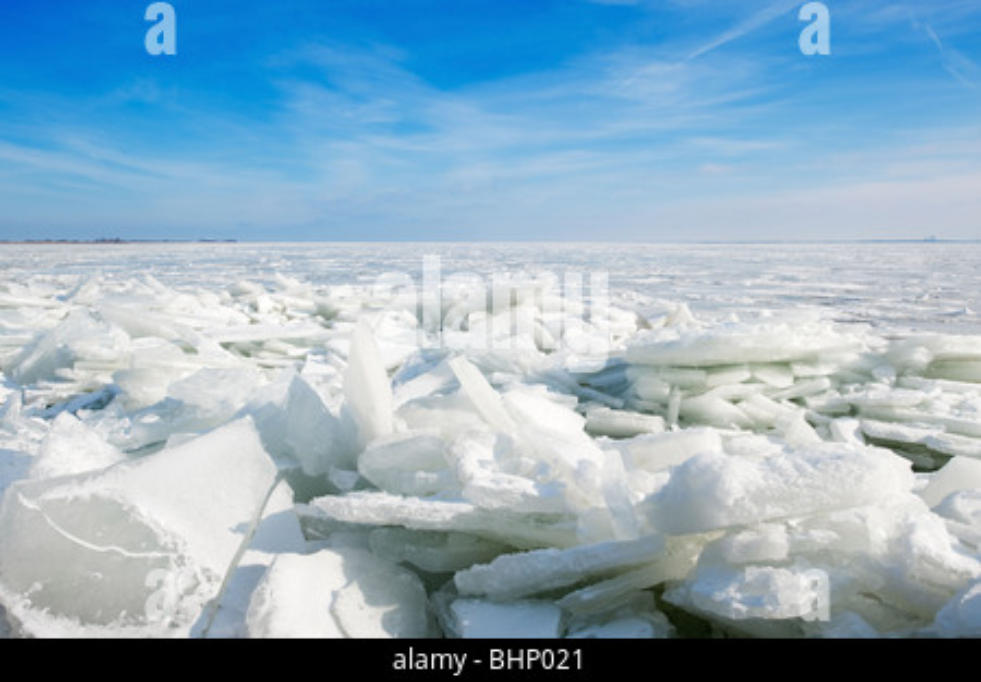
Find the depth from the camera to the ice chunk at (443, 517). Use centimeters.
196.2 cm
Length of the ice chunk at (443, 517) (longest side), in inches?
26.8 in
